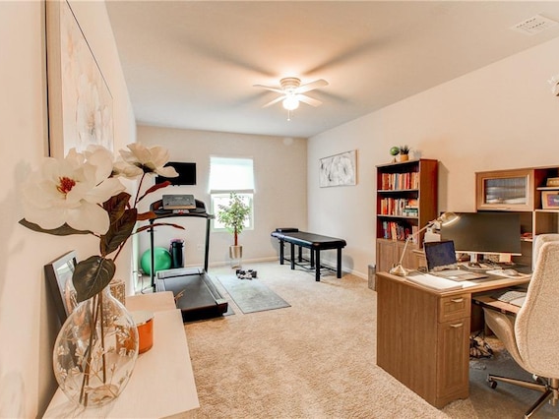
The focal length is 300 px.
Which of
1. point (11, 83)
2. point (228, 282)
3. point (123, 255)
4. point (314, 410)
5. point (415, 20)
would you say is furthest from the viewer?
point (228, 282)

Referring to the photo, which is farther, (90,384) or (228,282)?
(228,282)

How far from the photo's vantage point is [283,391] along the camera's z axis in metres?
2.07

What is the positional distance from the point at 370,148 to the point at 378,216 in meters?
1.17

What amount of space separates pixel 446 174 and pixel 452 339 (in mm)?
2279

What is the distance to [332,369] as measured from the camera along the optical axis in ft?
7.64

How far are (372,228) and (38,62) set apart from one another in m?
4.48

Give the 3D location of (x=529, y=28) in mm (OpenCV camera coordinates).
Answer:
(2027, -1469, 2354)

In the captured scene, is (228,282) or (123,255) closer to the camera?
(123,255)

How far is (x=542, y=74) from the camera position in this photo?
2613 mm

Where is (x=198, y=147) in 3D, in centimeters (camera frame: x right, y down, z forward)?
(-158, -122, 579)

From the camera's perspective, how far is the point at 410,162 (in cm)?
374

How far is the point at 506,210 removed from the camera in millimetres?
2687

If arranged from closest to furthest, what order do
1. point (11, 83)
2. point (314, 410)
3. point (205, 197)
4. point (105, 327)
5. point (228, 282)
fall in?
1. point (11, 83)
2. point (105, 327)
3. point (314, 410)
4. point (228, 282)
5. point (205, 197)

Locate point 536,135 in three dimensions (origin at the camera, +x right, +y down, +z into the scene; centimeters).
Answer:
(236, -68, 266)

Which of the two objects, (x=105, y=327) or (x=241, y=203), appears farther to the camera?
(x=241, y=203)

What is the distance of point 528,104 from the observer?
271 centimetres

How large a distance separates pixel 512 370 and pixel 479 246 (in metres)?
0.99

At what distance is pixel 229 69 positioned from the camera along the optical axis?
3.10m

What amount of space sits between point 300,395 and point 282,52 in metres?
2.82

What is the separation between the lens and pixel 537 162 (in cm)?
265

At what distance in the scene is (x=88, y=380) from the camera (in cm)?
79

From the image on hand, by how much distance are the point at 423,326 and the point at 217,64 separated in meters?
2.94
